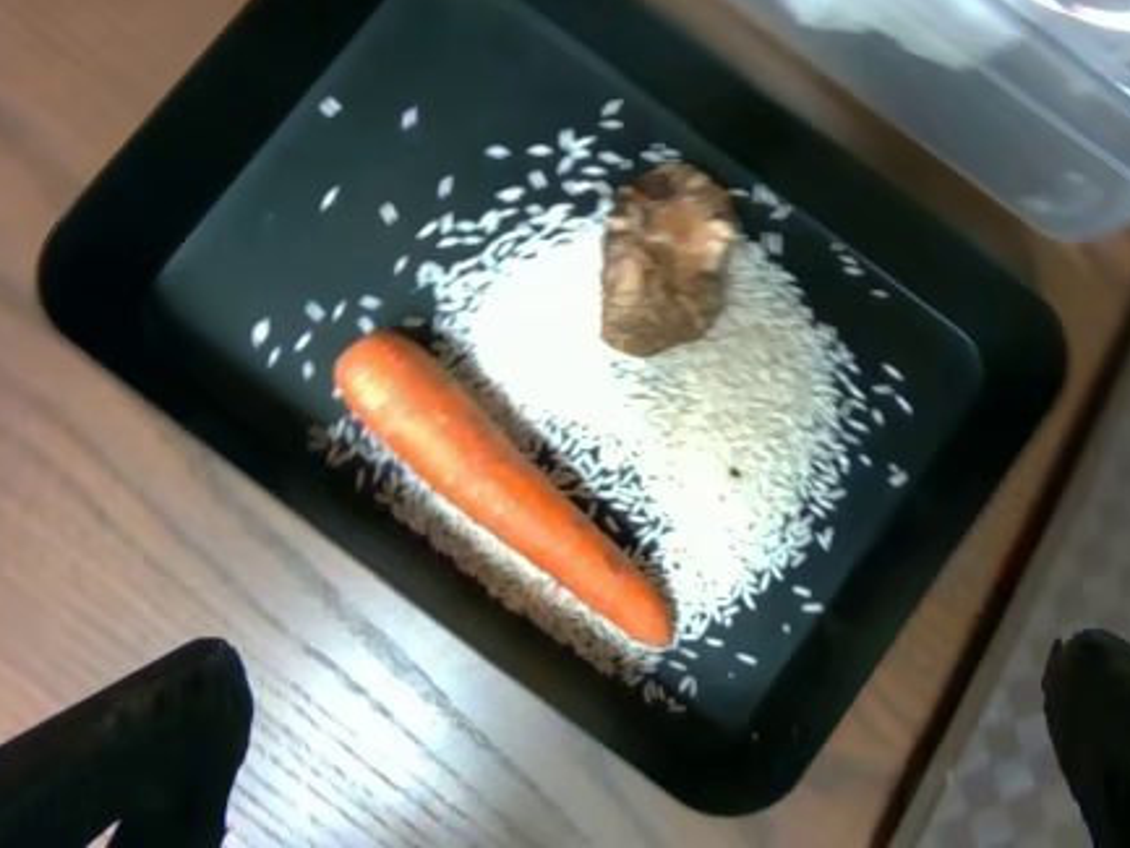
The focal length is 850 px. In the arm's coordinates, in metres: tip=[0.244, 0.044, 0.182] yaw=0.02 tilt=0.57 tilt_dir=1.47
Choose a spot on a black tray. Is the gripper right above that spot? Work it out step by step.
Black tray: pixel (502, 27)
Spot straight below the gripper: (602, 546)
Offset right in the image: about -0.038 m
Offset up in the image: about 0.179 m
Image right, in the arm's axes = (cos(yaw), sin(yaw)) = (cos(0.02), sin(0.02)) = (1.000, 0.020)
Image up, in the arm's axes = (-sin(yaw), cos(yaw)) = (-0.020, 1.000)
Move = offset right * image right + offset up * image up = -0.038 * (1.000, 0.020) + 0.179 * (-0.020, 1.000) = (-0.042, 0.178) m
Goal = tip + move = (0.244, 0.044) + (-0.042, 0.178) = (0.202, 0.222) m
Length of the move = sqrt((-0.042)^2 + 0.178^2) = 0.183 m
Lined up (within 0.02 m)? 0.183 >= 0.02, so no
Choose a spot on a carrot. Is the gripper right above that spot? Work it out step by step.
Carrot: pixel (411, 403)
Spot straight below the gripper: (602, 546)
Offset right in the image: about -0.058 m
Offset up in the image: about 0.043 m
Image right, in the arm's axes = (cos(yaw), sin(yaw)) = (cos(0.02), sin(0.02)) = (1.000, 0.020)
Image up, in the arm's axes = (-sin(yaw), cos(yaw)) = (-0.020, 1.000)
Move = offset right * image right + offset up * image up = -0.058 * (1.000, 0.020) + 0.043 * (-0.020, 1.000) = (-0.059, 0.042) m
Goal = tip + move = (0.244, 0.044) + (-0.059, 0.042) = (0.185, 0.086) m
Length of the move = sqrt((-0.059)^2 + 0.042^2) = 0.072 m
Lined up (within 0.02 m)? 0.072 >= 0.02, so no
